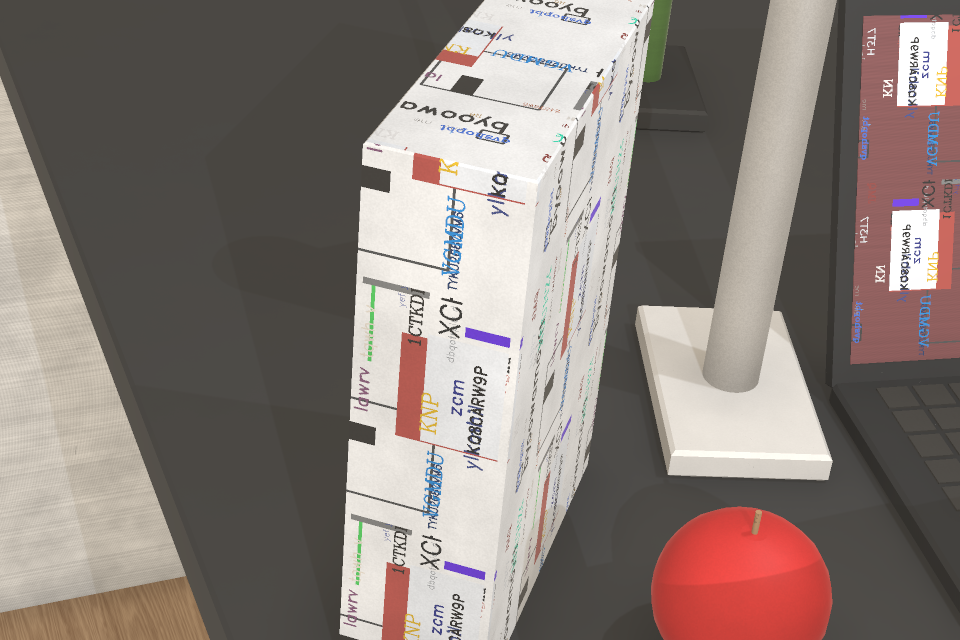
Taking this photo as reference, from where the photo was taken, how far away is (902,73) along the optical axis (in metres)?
0.834

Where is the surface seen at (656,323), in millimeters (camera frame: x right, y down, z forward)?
(89, 2, 885)

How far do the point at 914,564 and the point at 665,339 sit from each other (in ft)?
0.567

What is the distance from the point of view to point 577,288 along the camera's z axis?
668 mm

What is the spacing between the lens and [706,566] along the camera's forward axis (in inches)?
26.33

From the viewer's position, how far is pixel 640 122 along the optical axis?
1.088 m

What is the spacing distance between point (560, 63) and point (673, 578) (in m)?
0.202

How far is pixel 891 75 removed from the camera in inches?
32.79

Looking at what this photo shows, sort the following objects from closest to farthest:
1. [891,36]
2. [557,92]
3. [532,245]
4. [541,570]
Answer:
[532,245], [557,92], [541,570], [891,36]

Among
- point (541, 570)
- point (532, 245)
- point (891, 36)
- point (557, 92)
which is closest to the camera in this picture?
point (532, 245)

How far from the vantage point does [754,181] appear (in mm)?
780

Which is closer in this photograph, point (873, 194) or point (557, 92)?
point (557, 92)

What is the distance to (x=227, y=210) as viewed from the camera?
0.973 metres

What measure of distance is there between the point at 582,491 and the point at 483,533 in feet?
0.544

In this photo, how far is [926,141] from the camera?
0.844 m

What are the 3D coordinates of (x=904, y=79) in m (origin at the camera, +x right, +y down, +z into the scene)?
(0.201, -0.114, 0.835)

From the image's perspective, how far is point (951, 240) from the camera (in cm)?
85.7

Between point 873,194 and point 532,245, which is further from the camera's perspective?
point 873,194

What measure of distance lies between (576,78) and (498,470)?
13.9 centimetres

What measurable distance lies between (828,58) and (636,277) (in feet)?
1.104

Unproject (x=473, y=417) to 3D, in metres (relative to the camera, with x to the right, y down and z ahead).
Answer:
(-0.002, 0.034, 0.607)

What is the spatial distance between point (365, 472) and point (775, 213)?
25.1 cm

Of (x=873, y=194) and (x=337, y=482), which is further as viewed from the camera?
(x=873, y=194)
